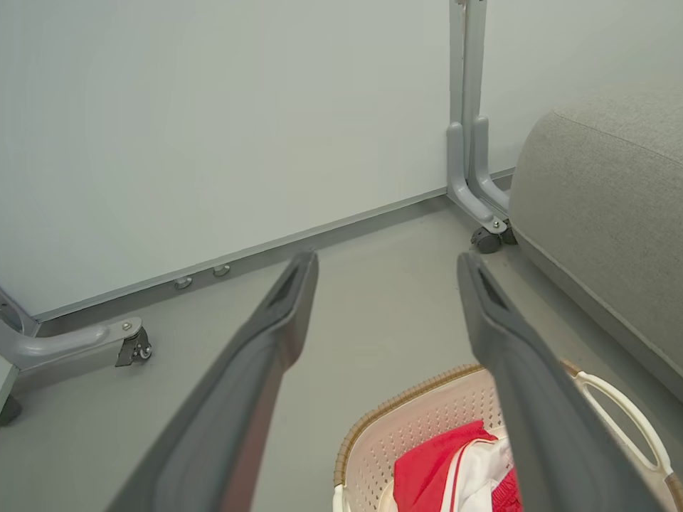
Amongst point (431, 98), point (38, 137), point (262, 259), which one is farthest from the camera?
point (262, 259)

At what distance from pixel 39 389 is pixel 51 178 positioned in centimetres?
40.6

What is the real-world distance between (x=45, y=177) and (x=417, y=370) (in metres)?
0.696

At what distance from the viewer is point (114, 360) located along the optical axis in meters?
0.719

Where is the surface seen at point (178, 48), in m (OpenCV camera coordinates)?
(-0.252, -0.323, 0.549)

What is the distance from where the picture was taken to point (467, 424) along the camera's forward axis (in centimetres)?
44.7

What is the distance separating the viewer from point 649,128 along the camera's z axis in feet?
1.258

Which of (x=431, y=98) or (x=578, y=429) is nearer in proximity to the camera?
(x=578, y=429)

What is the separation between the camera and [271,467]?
514 mm

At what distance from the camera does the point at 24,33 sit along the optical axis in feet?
1.600

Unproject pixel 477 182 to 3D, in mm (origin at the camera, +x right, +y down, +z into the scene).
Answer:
(334, -182, 824)

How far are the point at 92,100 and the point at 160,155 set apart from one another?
0.398ft

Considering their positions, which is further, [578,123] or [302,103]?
[302,103]

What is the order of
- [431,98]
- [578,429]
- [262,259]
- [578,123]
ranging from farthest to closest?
[262,259]
[431,98]
[578,123]
[578,429]

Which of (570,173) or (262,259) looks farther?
(262,259)

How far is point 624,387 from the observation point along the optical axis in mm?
481

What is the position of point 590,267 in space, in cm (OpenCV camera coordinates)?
(35.9, 1.6, 46.4)

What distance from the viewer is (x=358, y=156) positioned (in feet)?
2.418

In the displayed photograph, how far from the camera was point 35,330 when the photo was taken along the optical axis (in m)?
0.741

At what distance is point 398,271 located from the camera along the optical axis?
29.95 inches

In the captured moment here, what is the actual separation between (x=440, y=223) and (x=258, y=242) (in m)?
0.438

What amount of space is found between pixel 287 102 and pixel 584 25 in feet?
2.246

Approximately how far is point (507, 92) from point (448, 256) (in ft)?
1.306
